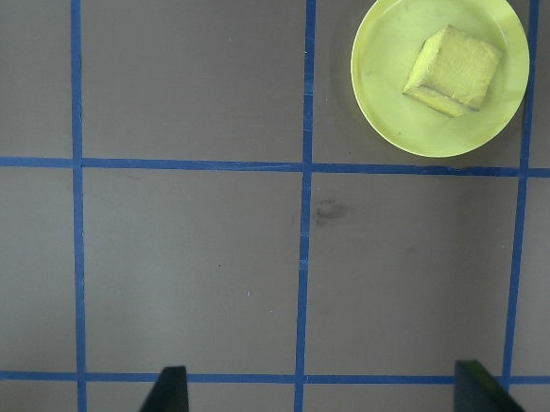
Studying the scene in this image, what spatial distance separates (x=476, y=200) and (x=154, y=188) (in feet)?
1.154

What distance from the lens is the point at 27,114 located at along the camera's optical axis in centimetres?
46.5

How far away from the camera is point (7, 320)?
0.489m

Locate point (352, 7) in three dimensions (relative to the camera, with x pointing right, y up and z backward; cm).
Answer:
(8.0, 20.7, -45.3)

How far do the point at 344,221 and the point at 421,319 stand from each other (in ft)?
0.472

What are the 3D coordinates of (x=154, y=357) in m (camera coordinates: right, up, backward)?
(-0.135, -0.171, -0.494)

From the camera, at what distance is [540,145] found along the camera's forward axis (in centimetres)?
46.9

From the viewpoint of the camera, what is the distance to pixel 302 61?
45.9cm

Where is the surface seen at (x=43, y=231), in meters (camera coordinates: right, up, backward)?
(-0.249, -0.028, -0.478)

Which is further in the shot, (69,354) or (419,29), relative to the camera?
(69,354)

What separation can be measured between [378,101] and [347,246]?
159mm

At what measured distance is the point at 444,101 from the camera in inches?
16.36

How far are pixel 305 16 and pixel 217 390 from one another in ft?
1.381

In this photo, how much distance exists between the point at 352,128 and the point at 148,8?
0.801 feet

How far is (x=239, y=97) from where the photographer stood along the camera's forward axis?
46.3cm

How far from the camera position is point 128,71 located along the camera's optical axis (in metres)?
0.460

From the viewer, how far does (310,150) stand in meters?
0.469

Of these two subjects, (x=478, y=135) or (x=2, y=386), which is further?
(x=2, y=386)

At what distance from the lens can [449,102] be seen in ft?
1.353

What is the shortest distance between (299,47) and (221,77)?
0.087 meters
